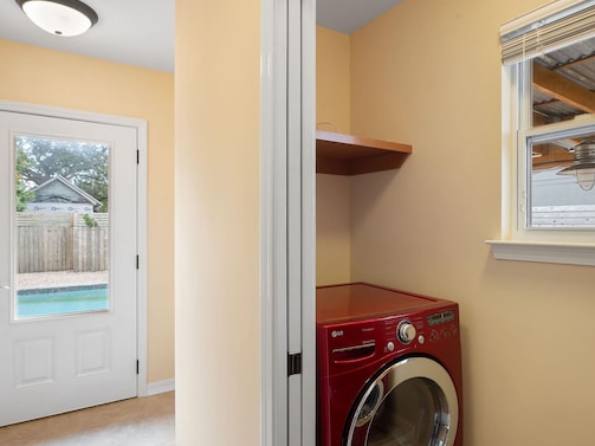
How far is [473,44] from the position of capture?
1581mm

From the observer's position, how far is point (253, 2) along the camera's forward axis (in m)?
1.18

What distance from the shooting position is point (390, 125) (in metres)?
2.01

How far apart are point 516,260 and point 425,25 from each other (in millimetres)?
1191

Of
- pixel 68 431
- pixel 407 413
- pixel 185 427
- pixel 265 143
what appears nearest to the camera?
pixel 265 143

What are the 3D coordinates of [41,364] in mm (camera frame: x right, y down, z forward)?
(-1781, 999, 2793)

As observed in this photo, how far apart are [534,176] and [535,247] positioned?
31 centimetres

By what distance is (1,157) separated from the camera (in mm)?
2685

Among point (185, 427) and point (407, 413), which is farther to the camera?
point (185, 427)

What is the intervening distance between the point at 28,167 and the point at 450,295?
112 inches

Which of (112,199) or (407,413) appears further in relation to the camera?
(112,199)

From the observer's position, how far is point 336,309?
1452mm

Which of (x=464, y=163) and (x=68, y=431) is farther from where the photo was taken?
(x=68, y=431)

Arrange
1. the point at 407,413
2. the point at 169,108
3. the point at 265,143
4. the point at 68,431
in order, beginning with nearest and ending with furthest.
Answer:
the point at 265,143 < the point at 407,413 < the point at 68,431 < the point at 169,108

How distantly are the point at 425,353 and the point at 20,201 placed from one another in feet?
9.12

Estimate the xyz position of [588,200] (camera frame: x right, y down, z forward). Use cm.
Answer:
(105, -8, 130)

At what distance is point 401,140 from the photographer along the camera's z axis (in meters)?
1.95

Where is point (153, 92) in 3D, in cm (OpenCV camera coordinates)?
(-114, -103, 315)

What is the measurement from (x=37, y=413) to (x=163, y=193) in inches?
70.0

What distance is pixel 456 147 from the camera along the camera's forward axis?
65.0 inches

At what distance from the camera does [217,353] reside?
1.51m

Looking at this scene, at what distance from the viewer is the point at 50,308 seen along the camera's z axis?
283cm

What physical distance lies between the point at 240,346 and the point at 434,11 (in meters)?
1.70
